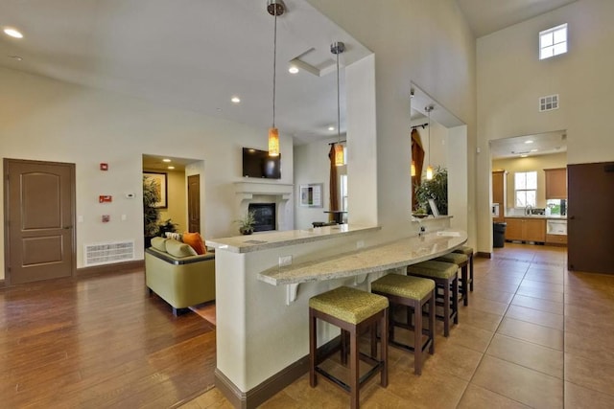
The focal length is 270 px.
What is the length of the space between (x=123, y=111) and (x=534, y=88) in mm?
8564

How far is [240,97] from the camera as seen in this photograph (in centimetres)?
579

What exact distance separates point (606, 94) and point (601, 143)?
87 cm

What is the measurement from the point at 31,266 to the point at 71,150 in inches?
85.2

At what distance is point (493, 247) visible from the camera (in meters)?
7.38

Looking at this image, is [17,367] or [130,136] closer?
[17,367]

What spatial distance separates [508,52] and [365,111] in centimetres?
535

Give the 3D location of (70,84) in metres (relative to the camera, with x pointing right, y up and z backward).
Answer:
(-4.41, 2.24, -5.05)

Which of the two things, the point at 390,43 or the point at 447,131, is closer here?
the point at 390,43

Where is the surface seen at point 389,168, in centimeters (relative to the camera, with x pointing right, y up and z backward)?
(94, 41, -306)

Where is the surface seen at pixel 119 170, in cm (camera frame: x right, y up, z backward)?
(-391, 72, -564)

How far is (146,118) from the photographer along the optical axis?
5977 millimetres

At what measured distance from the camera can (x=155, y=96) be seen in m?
5.71

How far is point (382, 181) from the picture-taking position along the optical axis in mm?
2943

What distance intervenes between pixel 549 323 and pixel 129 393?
13.4 ft

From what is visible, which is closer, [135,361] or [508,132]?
[135,361]

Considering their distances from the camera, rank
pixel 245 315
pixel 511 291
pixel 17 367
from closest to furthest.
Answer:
1. pixel 245 315
2. pixel 17 367
3. pixel 511 291

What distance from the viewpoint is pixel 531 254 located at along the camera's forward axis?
650 cm

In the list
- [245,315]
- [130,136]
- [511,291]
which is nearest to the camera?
[245,315]

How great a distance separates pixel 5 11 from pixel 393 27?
14.7ft

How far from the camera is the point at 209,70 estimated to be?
15.0ft

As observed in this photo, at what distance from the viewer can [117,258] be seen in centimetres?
559

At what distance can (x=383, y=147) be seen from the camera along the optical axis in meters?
2.95
